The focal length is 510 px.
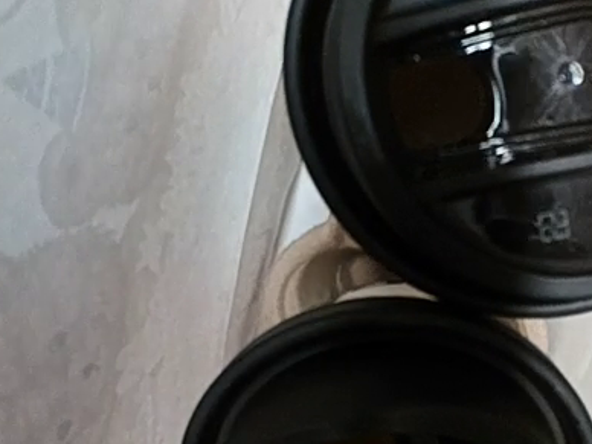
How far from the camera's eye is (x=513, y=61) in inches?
3.35

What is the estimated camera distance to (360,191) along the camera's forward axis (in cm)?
9.7

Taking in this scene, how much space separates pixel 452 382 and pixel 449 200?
3.4 centimetres

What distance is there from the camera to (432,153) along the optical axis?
3.65 inches

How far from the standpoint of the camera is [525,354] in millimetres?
84

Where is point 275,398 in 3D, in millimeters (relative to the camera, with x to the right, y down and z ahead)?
(-4, 30, 84)

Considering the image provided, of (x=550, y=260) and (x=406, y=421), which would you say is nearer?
(x=406, y=421)

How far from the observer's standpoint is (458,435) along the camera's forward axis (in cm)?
6.8

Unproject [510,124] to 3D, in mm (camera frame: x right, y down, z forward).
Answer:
(39, -19, 88)

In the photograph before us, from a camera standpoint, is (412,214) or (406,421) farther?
(412,214)

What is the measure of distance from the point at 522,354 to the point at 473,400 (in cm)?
1.9

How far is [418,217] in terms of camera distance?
0.309ft

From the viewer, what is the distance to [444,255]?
0.09 meters

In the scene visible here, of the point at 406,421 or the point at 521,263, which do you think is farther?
the point at 521,263

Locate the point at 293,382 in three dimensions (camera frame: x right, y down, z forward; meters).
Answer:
(-0.001, 0.027, 0.086)

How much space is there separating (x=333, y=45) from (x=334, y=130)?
0.02 meters

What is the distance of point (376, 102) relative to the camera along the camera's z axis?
9.2 centimetres

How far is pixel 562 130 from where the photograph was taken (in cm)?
8.6

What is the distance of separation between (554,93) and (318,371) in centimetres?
6.7

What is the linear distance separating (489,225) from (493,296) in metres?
0.01

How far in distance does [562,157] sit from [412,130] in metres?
0.03
